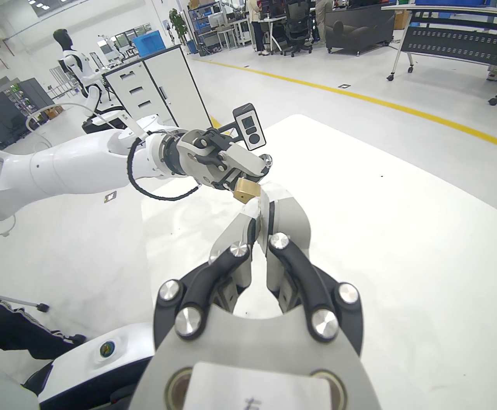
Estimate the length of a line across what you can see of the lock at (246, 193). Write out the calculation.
True size: about 2.4 cm
Edges: (243, 203), (251, 181)
Size in pixels = sqrt((251 - 243)^2 + (203 - 181)^2) = 23 px
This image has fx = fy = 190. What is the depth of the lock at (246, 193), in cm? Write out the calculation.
Distance from the camera = focal length * true size / size in pixels = 190 * 2.4 / 23 = 19.8 cm
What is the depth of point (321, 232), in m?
0.342
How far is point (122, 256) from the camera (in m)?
1.476
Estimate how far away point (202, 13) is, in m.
4.750
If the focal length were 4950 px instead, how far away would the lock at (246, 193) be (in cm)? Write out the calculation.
Distance from the camera = focal length * true size / size in pixels = 4950 * 2.4 / 23 = 516.5 cm
